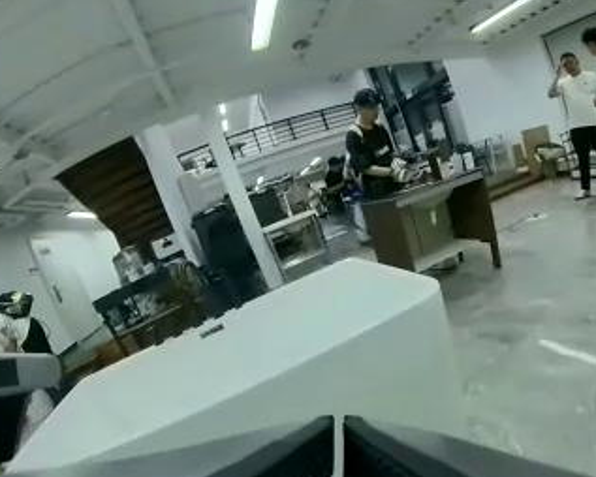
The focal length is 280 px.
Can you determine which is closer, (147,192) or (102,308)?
(102,308)

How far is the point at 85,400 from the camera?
2.929 ft

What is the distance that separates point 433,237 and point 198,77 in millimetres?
3438

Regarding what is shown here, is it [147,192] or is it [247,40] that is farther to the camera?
[147,192]

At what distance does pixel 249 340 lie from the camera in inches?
33.86

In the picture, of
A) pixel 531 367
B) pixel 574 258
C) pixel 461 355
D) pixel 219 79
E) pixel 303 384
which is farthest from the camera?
pixel 219 79

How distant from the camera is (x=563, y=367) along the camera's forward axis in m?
0.75

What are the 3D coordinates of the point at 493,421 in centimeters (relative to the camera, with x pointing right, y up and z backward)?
(66.7, -62.5, -71.3)

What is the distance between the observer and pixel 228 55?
321.8cm

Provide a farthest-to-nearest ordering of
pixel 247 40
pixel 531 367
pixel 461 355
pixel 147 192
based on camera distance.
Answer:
pixel 147 192, pixel 247 40, pixel 461 355, pixel 531 367

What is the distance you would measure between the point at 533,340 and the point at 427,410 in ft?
2.47

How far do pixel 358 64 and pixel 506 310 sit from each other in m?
4.12

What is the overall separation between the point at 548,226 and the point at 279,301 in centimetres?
266.5

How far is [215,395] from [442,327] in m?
0.61

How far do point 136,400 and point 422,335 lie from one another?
86.0cm

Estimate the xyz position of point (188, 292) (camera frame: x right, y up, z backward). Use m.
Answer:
(-1.437, -0.672, -3.618)

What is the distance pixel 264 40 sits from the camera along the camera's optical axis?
8.550ft

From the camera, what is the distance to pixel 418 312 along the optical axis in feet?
2.13

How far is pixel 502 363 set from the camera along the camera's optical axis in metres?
0.95

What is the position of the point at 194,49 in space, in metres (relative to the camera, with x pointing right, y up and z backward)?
(-1.164, 2.077, -2.866)

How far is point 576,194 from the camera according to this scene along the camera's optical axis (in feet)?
8.73

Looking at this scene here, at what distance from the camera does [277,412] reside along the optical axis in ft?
1.94
